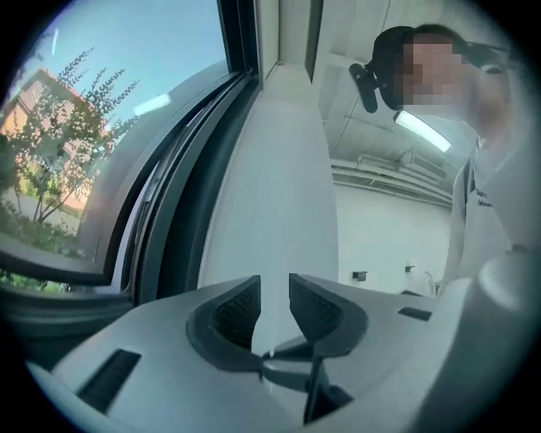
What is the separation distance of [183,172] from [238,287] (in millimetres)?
197

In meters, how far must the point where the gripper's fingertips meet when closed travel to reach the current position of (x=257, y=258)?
0.094

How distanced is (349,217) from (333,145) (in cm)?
112.8

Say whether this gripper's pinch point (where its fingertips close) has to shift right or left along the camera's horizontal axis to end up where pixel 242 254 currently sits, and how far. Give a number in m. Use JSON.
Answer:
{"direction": "left", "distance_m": 0.057}

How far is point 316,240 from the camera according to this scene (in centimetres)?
20.2

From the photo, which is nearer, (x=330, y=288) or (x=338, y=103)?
(x=330, y=288)

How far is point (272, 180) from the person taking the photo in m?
0.245

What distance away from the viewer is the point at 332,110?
3.954 feet

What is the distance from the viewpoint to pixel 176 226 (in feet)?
0.587

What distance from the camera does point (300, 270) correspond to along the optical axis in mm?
186

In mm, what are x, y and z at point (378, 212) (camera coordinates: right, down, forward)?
(1784, -41, 1781)

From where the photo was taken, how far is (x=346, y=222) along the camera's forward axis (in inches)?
68.67

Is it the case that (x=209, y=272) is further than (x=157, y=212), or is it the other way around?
(x=209, y=272)

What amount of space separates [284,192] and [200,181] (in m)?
0.155

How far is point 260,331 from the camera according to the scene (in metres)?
0.156

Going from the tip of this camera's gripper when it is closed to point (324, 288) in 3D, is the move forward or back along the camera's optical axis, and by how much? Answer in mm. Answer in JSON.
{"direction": "back", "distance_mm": 35}

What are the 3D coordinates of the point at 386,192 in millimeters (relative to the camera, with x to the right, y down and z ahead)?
(2106, -419, 1860)

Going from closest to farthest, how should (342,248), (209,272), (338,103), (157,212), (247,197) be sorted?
(157,212) → (209,272) → (247,197) → (338,103) → (342,248)

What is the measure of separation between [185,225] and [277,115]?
38.3cm

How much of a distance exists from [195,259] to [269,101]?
0.526 m

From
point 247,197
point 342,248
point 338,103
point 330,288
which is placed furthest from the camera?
point 342,248

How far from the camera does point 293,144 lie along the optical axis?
10.96 inches

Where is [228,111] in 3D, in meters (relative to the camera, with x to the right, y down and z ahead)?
(-0.119, -0.285, 0.282)

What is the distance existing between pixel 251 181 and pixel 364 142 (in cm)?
213.3

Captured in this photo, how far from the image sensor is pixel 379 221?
1723 millimetres

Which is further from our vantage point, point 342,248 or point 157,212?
point 342,248

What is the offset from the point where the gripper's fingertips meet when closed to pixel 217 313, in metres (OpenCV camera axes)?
(-0.038, 0.000, -0.054)
